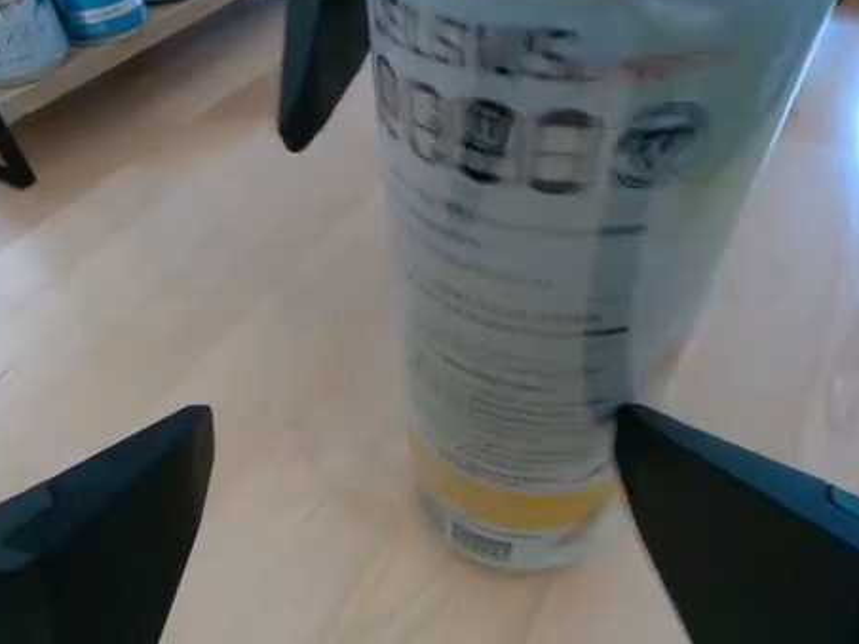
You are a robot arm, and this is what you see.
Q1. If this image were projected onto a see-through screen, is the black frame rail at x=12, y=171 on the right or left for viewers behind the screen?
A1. right

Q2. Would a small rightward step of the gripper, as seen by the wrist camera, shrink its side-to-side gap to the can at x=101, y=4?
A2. no

